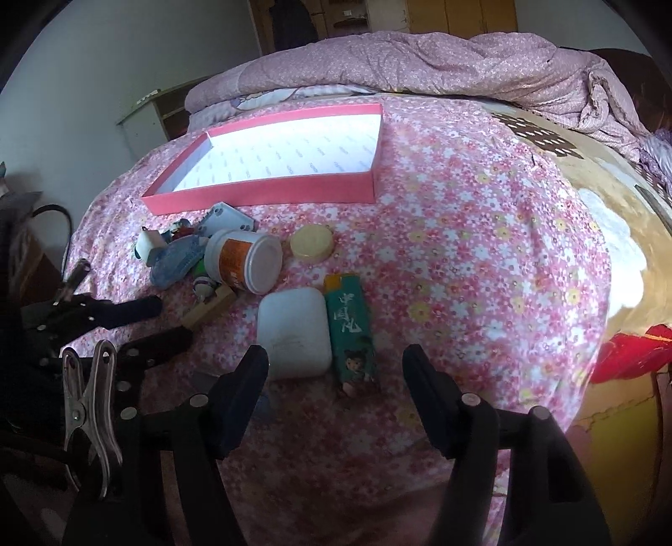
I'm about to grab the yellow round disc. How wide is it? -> To fit around the yellow round disc, the fingers should spread 1.3 inches.
